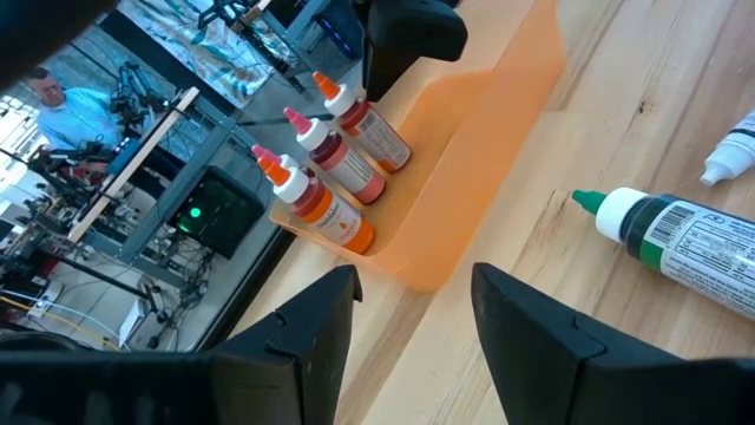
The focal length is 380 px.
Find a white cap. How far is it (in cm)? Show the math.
Pixel: (625, 196)
Opposite edges: (604, 236), (629, 188)
Apparent span = sqrt((629 - 604)^2 + (236 - 188)^2) = 54 px
True span: about 2.6 cm
Depth = focal length * true span / apparent span = 380 * 2.6 / 54 = 18.3 cm
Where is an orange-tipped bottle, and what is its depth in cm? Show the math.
Pixel: (323, 210)
Opposite edges: (258, 160), (370, 245)
Apparent span = sqrt((370 - 258)^2 + (245 - 160)^2) = 141 px
True span: about 11.9 cm
Depth = focal length * true span / apparent span = 380 * 11.9 / 141 = 32.1 cm
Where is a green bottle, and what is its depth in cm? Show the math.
Pixel: (688, 240)
Opposite edges: (656, 269), (691, 202)
Apparent span = sqrt((691 - 656)^2 + (269 - 202)^2) = 76 px
True span: about 3.2 cm
Depth = focal length * true span / apparent span = 380 * 3.2 / 76 = 16.0 cm
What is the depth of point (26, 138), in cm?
258.9
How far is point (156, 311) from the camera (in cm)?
275.9
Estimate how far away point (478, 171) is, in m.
0.262
